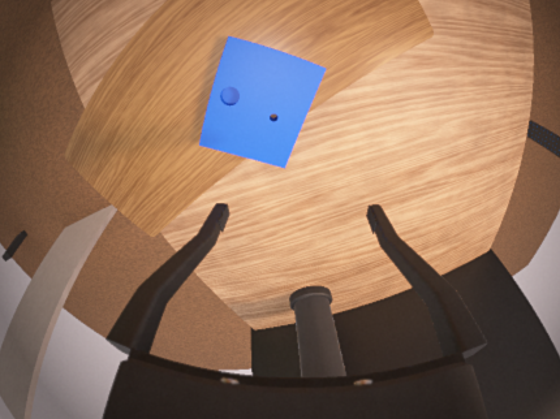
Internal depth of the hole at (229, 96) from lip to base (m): 0.010 metres
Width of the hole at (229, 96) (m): 0.020 metres
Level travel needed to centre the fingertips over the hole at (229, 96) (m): 0.074 metres
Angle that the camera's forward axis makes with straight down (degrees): 38 deg
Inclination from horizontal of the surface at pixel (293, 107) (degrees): 0 deg
